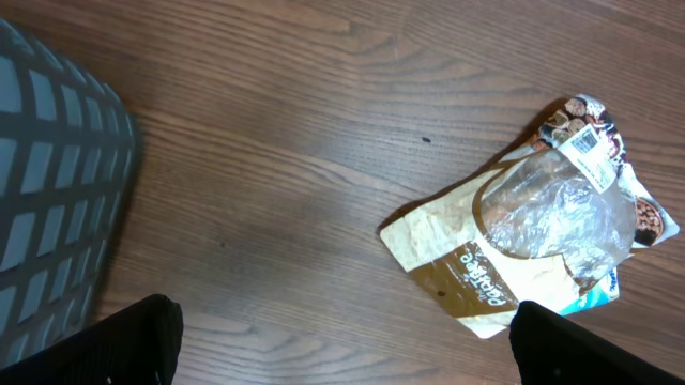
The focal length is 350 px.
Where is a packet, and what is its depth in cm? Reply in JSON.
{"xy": [527, 235], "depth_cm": 28.0}
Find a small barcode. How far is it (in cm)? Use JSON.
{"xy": [583, 142], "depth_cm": 28.7}
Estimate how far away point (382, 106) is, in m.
0.31
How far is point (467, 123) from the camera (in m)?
0.32
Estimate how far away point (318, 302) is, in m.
0.32
